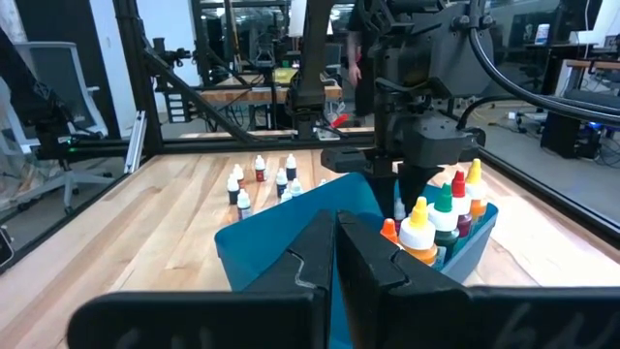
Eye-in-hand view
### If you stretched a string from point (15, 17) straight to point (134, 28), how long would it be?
around 308.1 cm

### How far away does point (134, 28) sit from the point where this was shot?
around 66.6 cm

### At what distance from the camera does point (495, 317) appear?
around 3.5 cm

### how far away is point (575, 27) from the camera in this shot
around 341.7 cm

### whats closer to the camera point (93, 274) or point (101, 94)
point (93, 274)

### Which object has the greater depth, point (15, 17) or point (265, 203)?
point (15, 17)

